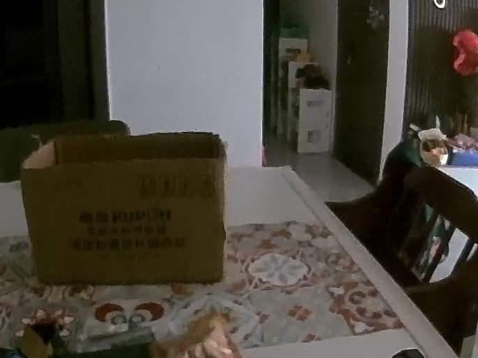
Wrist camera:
The brown cardboard box at <116, 209> gets reached by a sideways scan starting at the image centre if the scan goes which way, right or left? left
Which side border of the image, left or right, has less space between it and the brown cardboard box at <116, 209>? left
